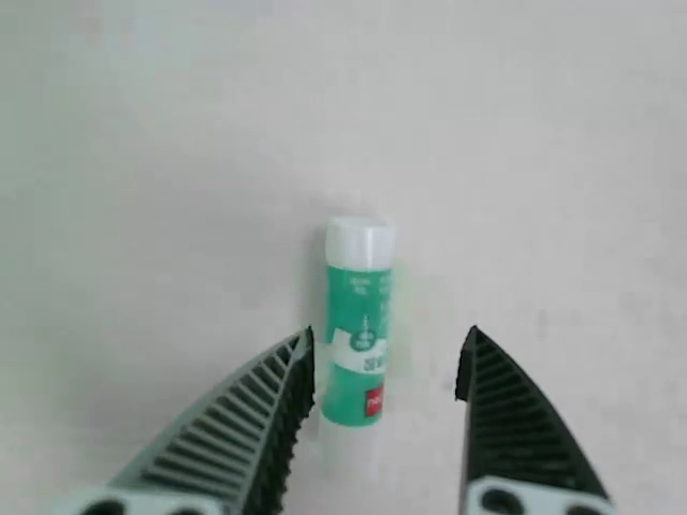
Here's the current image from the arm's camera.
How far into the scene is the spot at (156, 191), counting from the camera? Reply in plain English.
Roughly 6.5 in.
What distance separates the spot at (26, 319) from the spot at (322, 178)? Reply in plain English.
That's roughly 5.0 in.
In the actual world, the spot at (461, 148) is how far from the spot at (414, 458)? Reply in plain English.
It's about 4.1 in.
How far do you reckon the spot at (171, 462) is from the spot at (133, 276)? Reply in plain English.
Approximately 4.1 in.
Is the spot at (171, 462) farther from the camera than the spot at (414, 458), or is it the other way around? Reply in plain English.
I think the spot at (414, 458).
